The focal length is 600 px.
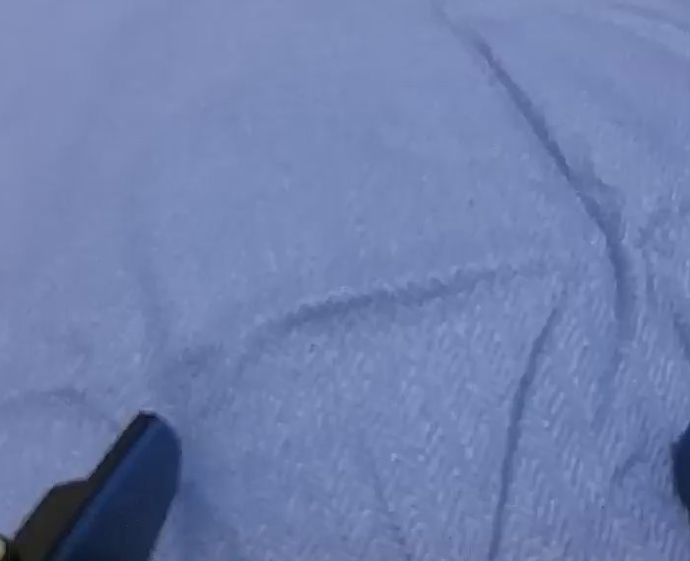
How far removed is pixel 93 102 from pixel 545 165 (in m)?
0.162

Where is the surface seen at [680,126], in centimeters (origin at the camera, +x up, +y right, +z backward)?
(4.9, 10.5, -16.5)

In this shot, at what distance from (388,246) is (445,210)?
0.019 meters

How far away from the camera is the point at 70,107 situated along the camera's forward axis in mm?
207

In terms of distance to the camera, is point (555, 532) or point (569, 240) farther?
point (569, 240)

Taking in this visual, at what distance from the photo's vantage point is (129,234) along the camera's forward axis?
0.164m

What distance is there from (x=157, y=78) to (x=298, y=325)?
0.413 ft

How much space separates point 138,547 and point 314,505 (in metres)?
0.036

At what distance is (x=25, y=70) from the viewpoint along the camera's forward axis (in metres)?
0.230

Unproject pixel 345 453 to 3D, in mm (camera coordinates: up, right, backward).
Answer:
(-35, 0, -120)

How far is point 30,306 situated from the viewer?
15.2 centimetres

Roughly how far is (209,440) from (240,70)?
13.5 centimetres

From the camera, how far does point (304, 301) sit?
0.142 meters

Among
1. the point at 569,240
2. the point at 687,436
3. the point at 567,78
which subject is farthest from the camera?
the point at 567,78

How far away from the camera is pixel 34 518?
8.1 cm

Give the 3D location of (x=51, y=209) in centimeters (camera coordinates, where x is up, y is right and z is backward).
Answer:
(2.1, -9.3, -17.4)

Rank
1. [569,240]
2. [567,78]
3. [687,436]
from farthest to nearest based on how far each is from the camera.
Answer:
1. [567,78]
2. [569,240]
3. [687,436]

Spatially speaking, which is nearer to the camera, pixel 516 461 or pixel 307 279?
pixel 516 461

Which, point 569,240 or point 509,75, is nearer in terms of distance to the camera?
point 569,240

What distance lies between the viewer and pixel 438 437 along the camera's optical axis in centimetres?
12.0

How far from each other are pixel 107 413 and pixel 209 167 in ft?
0.259

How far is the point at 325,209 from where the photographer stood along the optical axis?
15.9 centimetres

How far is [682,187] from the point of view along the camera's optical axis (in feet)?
0.492
